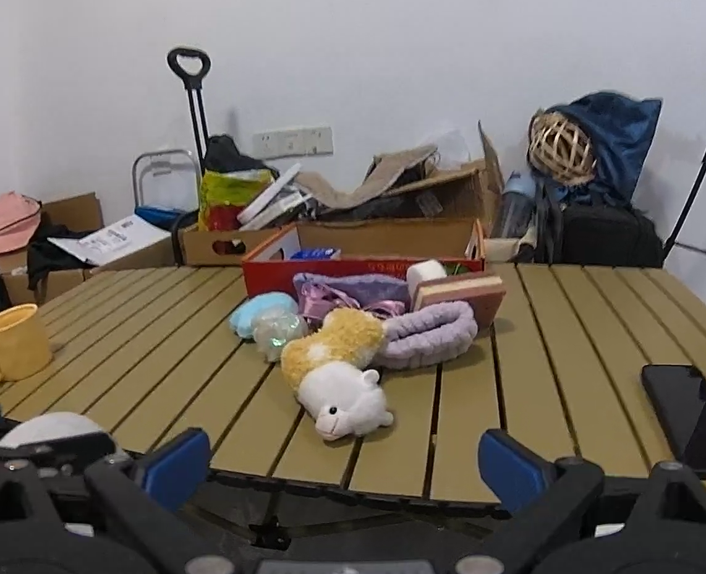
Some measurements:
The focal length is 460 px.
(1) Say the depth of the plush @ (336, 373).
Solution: 0.363 m
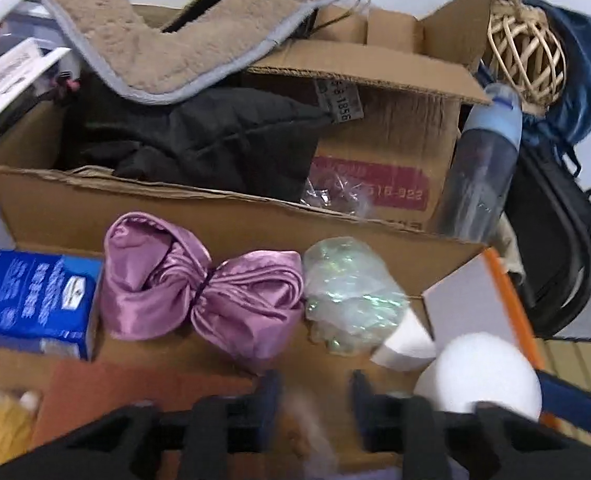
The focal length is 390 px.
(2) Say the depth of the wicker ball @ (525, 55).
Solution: 0.488 m
